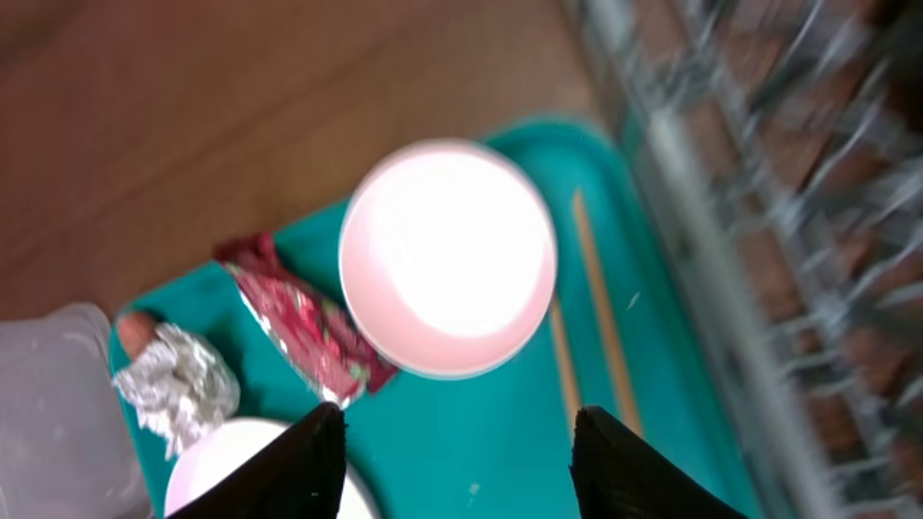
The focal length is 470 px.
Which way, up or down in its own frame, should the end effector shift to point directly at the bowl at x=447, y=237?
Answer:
down
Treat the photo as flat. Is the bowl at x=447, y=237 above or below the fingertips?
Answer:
Above
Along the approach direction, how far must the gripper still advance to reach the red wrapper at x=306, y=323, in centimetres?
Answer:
16.3
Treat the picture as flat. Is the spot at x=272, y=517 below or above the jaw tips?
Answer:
Below
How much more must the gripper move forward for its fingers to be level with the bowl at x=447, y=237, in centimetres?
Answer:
17.4
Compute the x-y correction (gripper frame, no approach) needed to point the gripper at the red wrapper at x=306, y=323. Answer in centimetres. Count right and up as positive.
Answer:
(-9.0, -7.9)
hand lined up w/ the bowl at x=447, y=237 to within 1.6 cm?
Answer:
No
